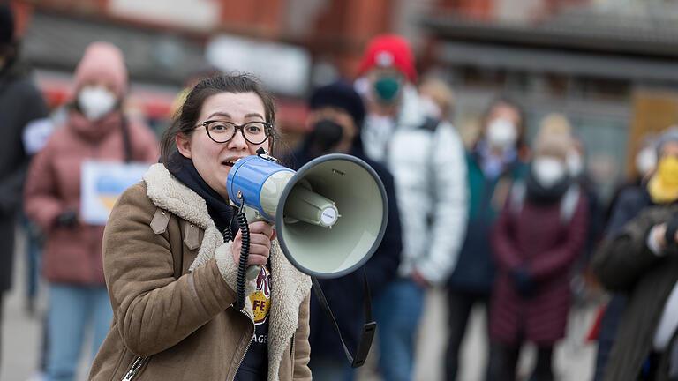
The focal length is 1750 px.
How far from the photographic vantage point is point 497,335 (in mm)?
12008

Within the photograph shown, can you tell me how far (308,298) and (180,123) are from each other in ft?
2.27

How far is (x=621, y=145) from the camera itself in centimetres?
3014

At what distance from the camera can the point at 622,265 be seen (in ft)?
27.2

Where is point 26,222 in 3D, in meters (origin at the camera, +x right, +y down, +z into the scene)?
(-2.95, 0.30, 16.59)

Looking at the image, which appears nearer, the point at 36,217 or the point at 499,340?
the point at 36,217

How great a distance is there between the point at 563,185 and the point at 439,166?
191 cm

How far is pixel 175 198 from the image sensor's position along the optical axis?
4.54 meters

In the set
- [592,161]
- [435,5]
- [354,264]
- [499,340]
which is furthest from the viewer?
[435,5]

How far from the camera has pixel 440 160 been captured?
34.5 ft

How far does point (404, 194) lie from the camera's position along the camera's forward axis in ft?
34.3

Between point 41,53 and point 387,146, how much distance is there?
21.6 meters

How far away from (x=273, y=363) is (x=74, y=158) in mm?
5118

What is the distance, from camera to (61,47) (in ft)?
105

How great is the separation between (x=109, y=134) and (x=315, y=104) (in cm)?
161

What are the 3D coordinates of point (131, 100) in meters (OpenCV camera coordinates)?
(-2.08, -0.89, 17.52)

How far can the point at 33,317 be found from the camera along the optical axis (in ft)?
51.9

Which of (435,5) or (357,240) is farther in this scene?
(435,5)

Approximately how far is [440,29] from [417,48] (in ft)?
49.7

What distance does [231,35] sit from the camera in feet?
123

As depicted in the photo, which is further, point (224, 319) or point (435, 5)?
point (435, 5)

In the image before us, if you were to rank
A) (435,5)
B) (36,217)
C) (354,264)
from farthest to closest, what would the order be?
(435,5) > (36,217) > (354,264)

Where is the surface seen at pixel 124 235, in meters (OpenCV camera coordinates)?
(-0.54, 0.11, 4.42)
